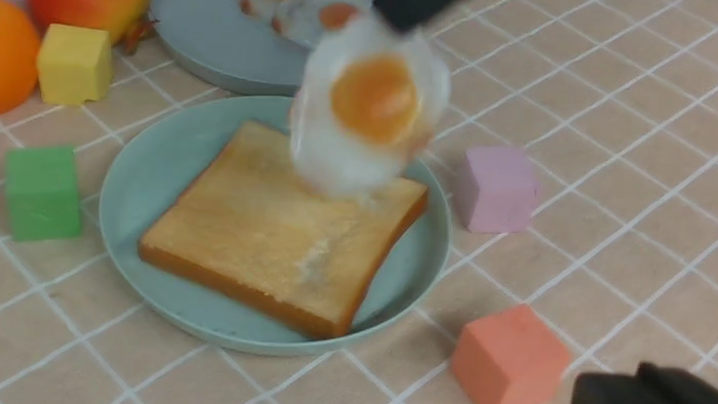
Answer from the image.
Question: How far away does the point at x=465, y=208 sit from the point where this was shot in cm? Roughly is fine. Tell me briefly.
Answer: Estimated at 53 cm.

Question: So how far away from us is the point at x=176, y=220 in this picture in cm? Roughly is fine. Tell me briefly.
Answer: 47 cm or so.

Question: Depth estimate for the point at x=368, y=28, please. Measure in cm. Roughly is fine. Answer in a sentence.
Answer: That's 42 cm.

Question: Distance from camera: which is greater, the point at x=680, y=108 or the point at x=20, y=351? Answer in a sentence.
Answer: That would be the point at x=680, y=108.

